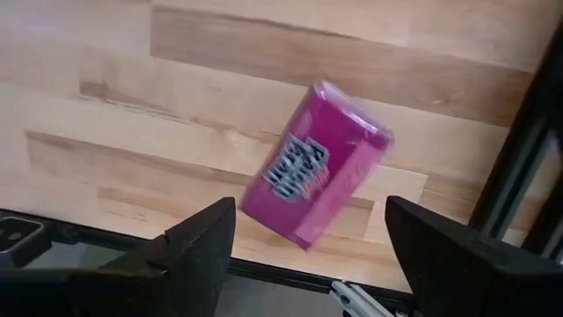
In reality, the magenta box is 4.0 cm wide.
At full length, the magenta box measures close to 7.0 cm.
The magenta box appears at a camera distance of 12.5 cm.
